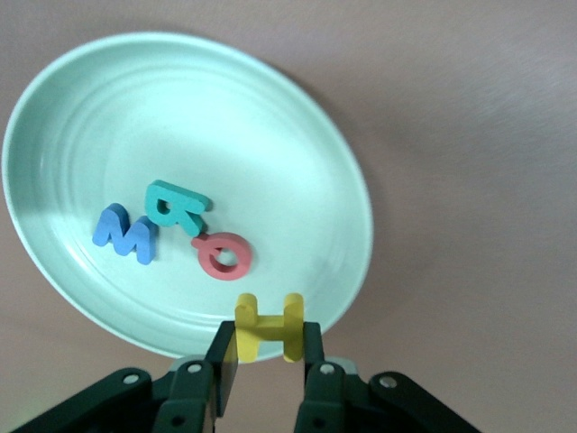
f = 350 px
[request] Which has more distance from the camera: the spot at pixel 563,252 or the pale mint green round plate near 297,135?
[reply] spot at pixel 563,252
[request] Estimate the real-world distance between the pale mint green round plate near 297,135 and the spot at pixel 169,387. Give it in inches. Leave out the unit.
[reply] 4.9
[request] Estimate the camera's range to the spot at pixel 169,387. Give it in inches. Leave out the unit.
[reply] 4.5
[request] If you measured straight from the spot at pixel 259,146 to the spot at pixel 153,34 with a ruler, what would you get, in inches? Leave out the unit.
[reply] 2.8
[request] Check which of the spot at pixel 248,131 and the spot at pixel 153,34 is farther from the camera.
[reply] spot at pixel 248,131
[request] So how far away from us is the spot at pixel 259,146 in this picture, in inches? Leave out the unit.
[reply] 7.4
